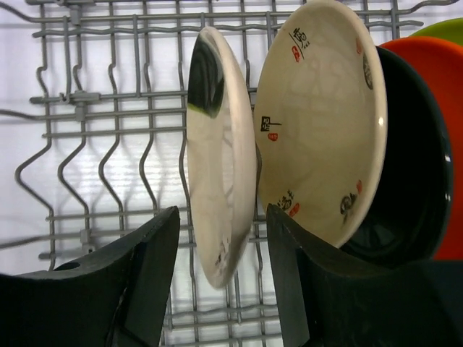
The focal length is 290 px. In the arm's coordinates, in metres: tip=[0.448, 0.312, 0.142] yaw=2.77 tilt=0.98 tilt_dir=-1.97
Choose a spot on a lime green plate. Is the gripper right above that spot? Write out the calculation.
Lime green plate: at (445, 29)
Going straight down, the gripper lands at: (222, 212)
Error right in the image ≈ 0.132 m
Error up in the image ≈ 0.106 m
Image right, in the arm's axes = (cos(yaw), sin(yaw)) = (cos(2.77), sin(2.77)) = (-0.932, 0.363)
Image up, in the arm's axes = (-sin(yaw), cos(yaw)) = (-0.363, -0.932)
Move = error right · image right + error up · image up = 0.132 · (-0.932, 0.363) + 0.106 · (-0.363, -0.932) = (-0.162, -0.051) m
Goal = tip + move = (0.448, 0.312) + (-0.162, -0.051) = (0.286, 0.261) m
Length of the move = √((-0.162)² + (-0.051)²) = 0.170 m
Lined up (within 0.02 m)? 0.170 ≥ 0.02, so no
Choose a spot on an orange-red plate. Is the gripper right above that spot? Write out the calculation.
Orange-red plate: at (438, 79)
Going straight down, the gripper lands at: (222, 212)
Error right in the image ≈ 0.112 m
Error up in the image ≈ 0.067 m
Image right, in the arm's axes = (cos(yaw), sin(yaw)) = (cos(2.77), sin(2.77)) = (-0.932, 0.363)
Image up, in the arm's axes = (-sin(yaw), cos(yaw)) = (-0.363, -0.932)
Move = error right · image right + error up · image up = 0.112 · (-0.932, 0.363) + 0.067 · (-0.363, -0.932) = (-0.129, -0.022) m
Goal = tip + move = (0.448, 0.312) + (-0.129, -0.022) = (0.319, 0.290) m
Length of the move = √((-0.129)² + (-0.022)²) = 0.131 m
Lined up (within 0.02 m)? 0.131 ≥ 0.02, so no
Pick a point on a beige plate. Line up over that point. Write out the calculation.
Beige plate: at (319, 123)
Going straight down, the gripper lands at: (222, 212)
Error right in the image ≈ 0.059 m
Error up in the image ≈ 0.053 m
Image right, in the arm's axes = (cos(yaw), sin(yaw)) = (cos(2.77), sin(2.77)) = (-0.932, 0.363)
Image up, in the arm's axes = (-sin(yaw), cos(yaw)) = (-0.363, -0.932)
Move = error right · image right + error up · image up = 0.059 · (-0.932, 0.363) + 0.053 · (-0.363, -0.932) = (-0.074, -0.028) m
Goal = tip + move = (0.448, 0.312) + (-0.074, -0.028) = (0.374, 0.284) m
Length of the move = √((-0.074)² + (-0.028)²) = 0.079 m
Lined up already (within 0.02 m)? 0.079 ≥ 0.02, so no
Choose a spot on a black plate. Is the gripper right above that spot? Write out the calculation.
Black plate: at (416, 188)
Going straight down, the gripper lands at: (222, 212)
Error right in the image ≈ 0.085 m
Error up in the image ≈ 0.010 m
Image right, in the arm's axes = (cos(yaw), sin(yaw)) = (cos(2.77), sin(2.77)) = (-0.932, 0.363)
Image up, in the arm's axes = (-sin(yaw), cos(yaw)) = (-0.363, -0.932)
Move = error right · image right + error up · image up = 0.085 · (-0.932, 0.363) + 0.010 · (-0.363, -0.932) = (-0.083, 0.022) m
Goal = tip + move = (0.448, 0.312) + (-0.083, 0.022) = (0.365, 0.334) m
Length of the move = √((-0.083)² + 0.022²) = 0.086 m
Lined up (within 0.02 m)? 0.086 ≥ 0.02, so no
